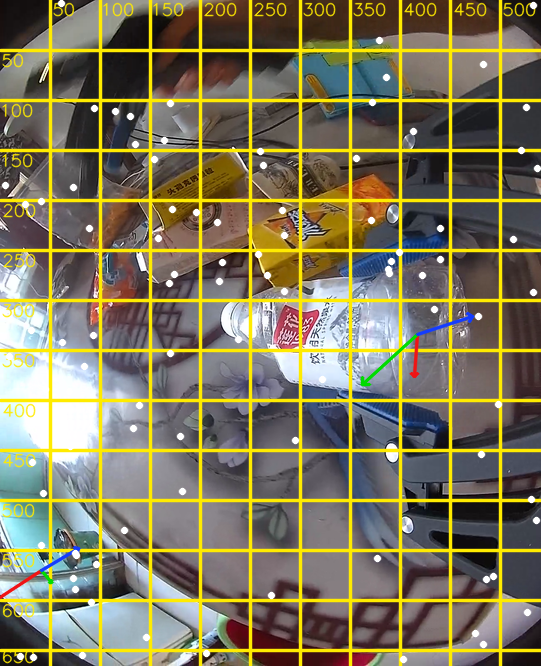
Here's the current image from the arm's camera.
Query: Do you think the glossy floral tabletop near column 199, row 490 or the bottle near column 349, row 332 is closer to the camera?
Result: the bottle
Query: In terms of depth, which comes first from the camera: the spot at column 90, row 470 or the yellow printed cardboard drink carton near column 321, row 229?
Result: the yellow printed cardboard drink carton near column 321, row 229
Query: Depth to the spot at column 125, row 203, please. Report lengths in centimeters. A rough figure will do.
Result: 40 centimeters
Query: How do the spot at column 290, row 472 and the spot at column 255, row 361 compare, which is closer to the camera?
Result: the spot at column 290, row 472
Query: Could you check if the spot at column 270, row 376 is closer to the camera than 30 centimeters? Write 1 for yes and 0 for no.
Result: 1
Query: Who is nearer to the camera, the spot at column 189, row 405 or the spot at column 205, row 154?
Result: the spot at column 189, row 405
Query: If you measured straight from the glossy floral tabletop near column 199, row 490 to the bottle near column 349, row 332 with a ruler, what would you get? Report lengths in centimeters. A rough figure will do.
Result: 19 centimeters
